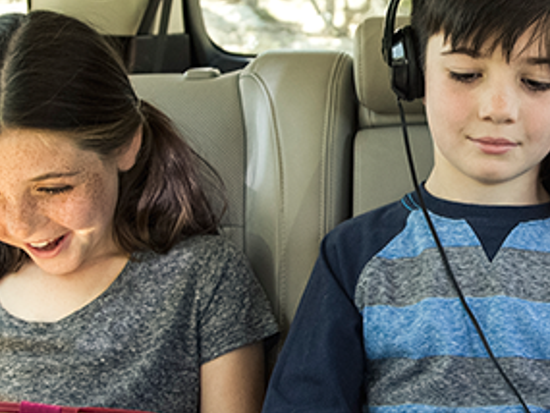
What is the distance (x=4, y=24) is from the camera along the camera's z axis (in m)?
1.39

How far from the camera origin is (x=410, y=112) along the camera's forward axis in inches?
60.3

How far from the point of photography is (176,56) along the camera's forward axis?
2849mm

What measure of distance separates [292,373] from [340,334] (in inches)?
2.8

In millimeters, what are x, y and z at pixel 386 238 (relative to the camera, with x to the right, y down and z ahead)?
(137, 39, 1194)

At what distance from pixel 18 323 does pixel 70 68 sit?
0.34 m

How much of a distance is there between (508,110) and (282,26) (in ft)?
5.95

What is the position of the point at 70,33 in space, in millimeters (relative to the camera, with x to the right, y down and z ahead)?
(-262, -226, 1375)

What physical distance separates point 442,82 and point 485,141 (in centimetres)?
9

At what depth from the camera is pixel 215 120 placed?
5.32 ft

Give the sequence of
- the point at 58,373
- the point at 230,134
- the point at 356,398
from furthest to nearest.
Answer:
the point at 230,134 > the point at 58,373 > the point at 356,398

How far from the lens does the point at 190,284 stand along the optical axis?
4.43ft

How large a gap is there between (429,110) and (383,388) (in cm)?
34

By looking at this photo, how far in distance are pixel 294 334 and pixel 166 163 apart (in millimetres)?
395

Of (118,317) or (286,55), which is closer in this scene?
(118,317)

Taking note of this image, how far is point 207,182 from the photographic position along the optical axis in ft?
5.10

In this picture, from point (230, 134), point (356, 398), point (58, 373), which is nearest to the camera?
point (356, 398)

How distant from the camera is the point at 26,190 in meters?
1.25

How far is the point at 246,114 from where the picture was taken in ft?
5.34

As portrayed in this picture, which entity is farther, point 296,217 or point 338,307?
point 296,217

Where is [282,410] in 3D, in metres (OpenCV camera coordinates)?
(0.01, 0.22, 1.08)

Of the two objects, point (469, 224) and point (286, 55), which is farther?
point (286, 55)

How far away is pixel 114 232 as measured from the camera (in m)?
1.40
